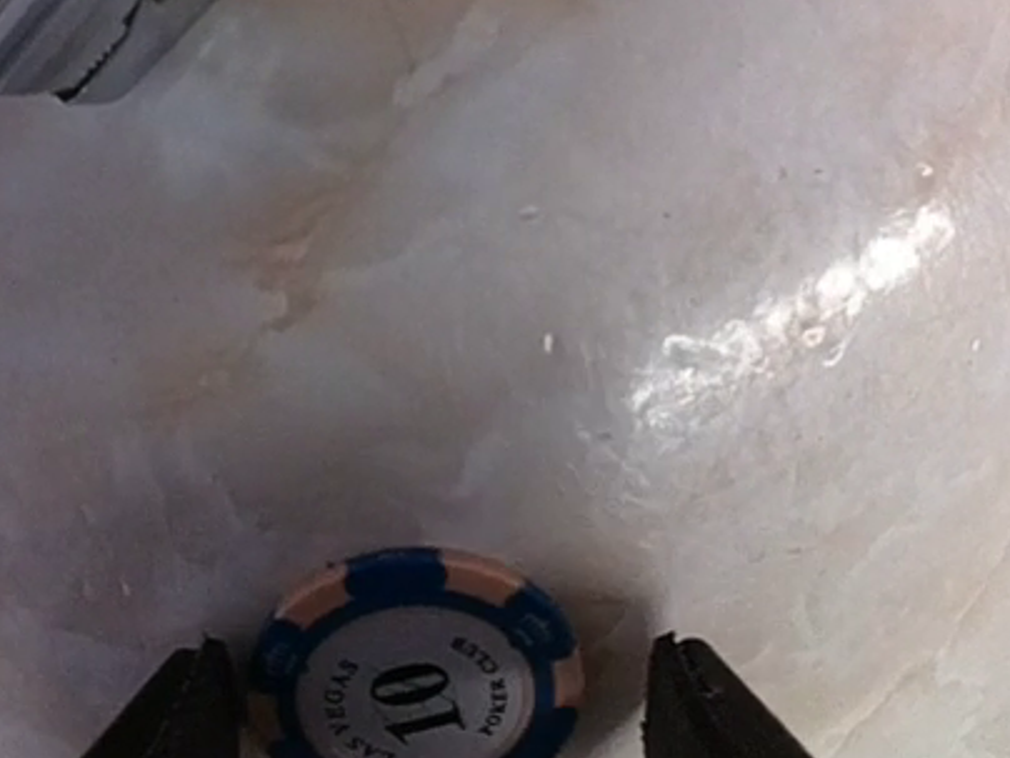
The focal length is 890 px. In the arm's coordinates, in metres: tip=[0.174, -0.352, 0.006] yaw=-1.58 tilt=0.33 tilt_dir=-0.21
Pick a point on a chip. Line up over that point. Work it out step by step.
Chip: pixel (416, 684)
Where the gripper would land: (438, 687)
Error right in the picture ≈ -0.003 m
Error up in the picture ≈ 0.003 m
Picture right, in the arm's axes = (cos(yaw), sin(yaw)) = (cos(-1.58), sin(-1.58)) = (-0.009, -1.000)
Picture up, in the arm's axes = (-sin(yaw), cos(yaw)) = (1.000, -0.009)
Move = error right × picture right + error up × picture up = -0.003 × (-0.009, -1.000) + 0.003 × (1.000, -0.009) = (0.003, 0.003) m
Target = tip + move = (0.174, -0.352) + (0.003, 0.003) = (0.177, -0.349) m
Length of the move = √(0.003² + 0.003²) = 0.004 m
Already lined up (within 0.02 m)? 0.004 < 0.02, so yes
